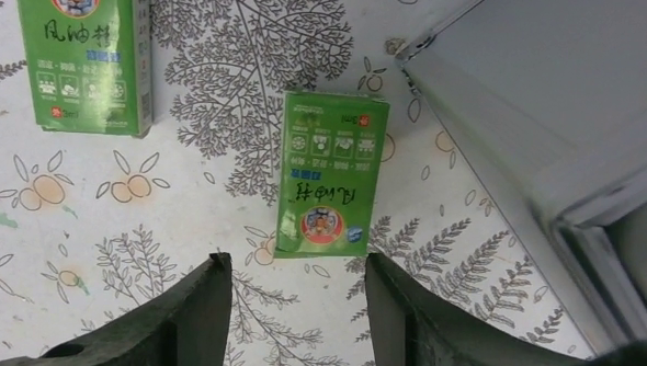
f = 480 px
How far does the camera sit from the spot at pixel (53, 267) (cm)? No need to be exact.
20 centimetres
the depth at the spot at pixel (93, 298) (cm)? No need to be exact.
21 centimetres
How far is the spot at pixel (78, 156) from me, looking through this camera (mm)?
179 millimetres
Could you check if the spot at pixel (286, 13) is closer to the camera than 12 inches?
yes
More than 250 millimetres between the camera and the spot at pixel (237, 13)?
no
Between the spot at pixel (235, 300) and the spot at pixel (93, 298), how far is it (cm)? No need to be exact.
6 centimetres
